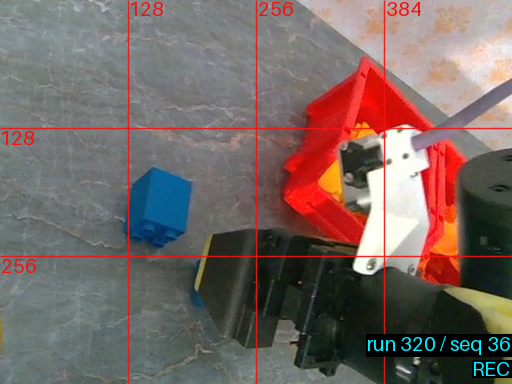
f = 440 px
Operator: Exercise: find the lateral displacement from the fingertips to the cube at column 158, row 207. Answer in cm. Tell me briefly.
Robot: Around 3.6 cm left.
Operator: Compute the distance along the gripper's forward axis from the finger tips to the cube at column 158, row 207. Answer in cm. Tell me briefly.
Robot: 17.2 cm in the pointing direction.
